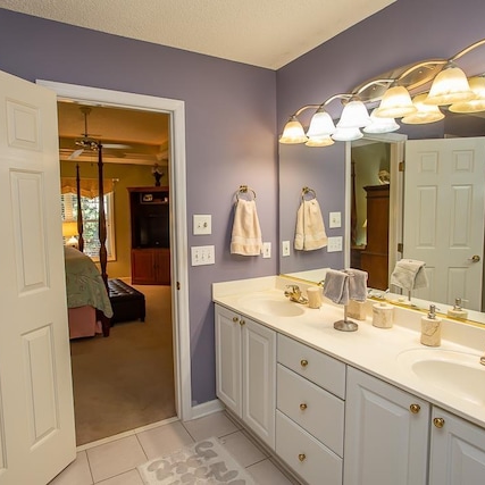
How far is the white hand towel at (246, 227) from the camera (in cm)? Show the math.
Edges: (250, 200), (245, 256)
Real size ~ 39.5 cm
Apparent size = sqrt((250 - 245)**2 + (256 - 200)**2) = 56 px
Focal length ~ 350 px
Distance from the camera = focal length * real size / apparent size = 350 * 39.5 / 56 = 246.9 cm
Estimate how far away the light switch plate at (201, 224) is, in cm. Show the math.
Edges: (202, 214), (202, 235)
Real size ~ 14.4 cm
Apparent size = 235 - 214 = 21 px
Distance from the camera = focal length * real size / apparent size = 350 * 14.4 / 21 = 240.0 cm
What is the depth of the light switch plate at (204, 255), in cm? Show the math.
Edges: (190, 255), (215, 255)
Real size ~ 17.0 cm
Apparent size = 215 - 190 = 25 px
Distance from the camera = focal length * real size / apparent size = 350 * 17.0 / 25 = 238.0 cm
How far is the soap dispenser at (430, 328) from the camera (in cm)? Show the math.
Edges: (431, 304), (430, 346)
Real size ~ 18.5 cm
Apparent size = sqrt((431 - 430)**2 + (346 - 304)**2) = 42 px
Distance from the camera = focal length * real size / apparent size = 350 * 18.5 / 42 = 154.2 cm
